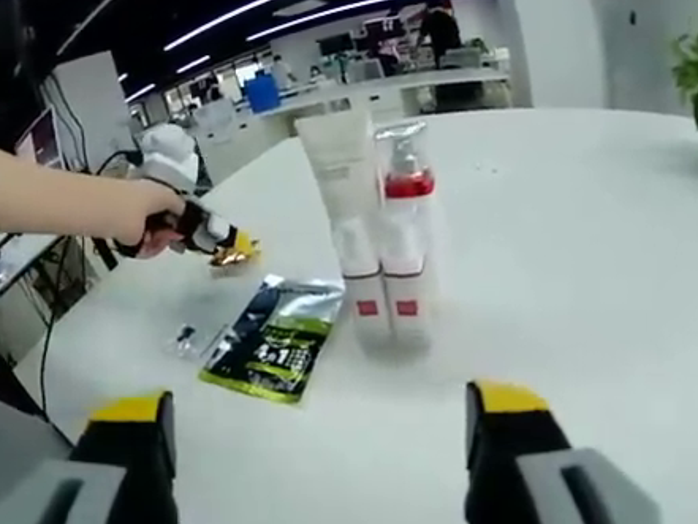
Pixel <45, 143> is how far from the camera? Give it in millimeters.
Roughly 448mm

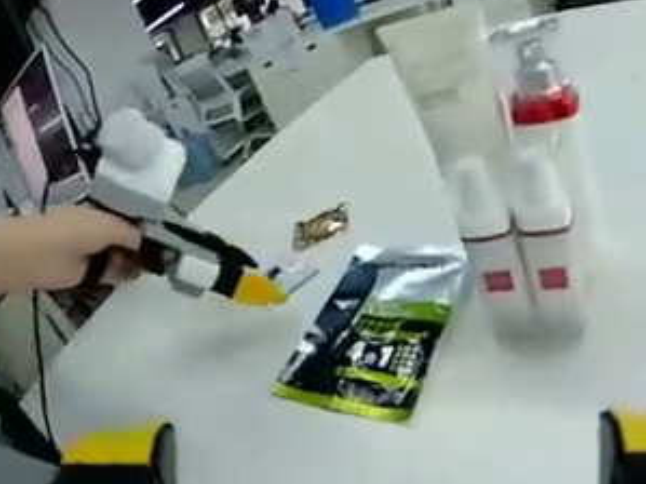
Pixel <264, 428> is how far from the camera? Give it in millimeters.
Roughly 291mm

